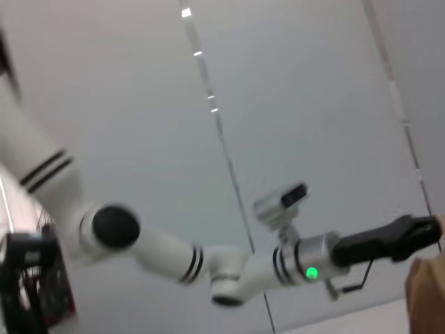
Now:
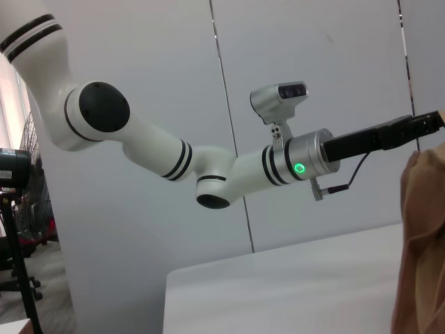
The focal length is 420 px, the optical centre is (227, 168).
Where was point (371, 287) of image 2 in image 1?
out of view
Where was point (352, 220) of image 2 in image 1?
[371, 294]
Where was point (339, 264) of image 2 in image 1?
out of view
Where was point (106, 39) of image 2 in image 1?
[116, 139]
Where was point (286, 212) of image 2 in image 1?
[303, 291]
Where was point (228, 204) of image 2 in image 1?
[239, 304]
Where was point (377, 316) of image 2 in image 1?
out of view
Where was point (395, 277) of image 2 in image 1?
out of view
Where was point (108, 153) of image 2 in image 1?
hidden
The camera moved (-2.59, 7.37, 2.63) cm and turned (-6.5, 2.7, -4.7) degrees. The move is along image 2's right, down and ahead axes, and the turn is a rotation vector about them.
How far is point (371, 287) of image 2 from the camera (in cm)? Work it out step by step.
Same point in image 1: out of view, so can't triangulate
Depth by eye ~ 62.9 cm
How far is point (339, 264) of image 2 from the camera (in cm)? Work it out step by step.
Same point in image 1: out of view, so can't triangulate
Depth by eye ~ 74.4 cm
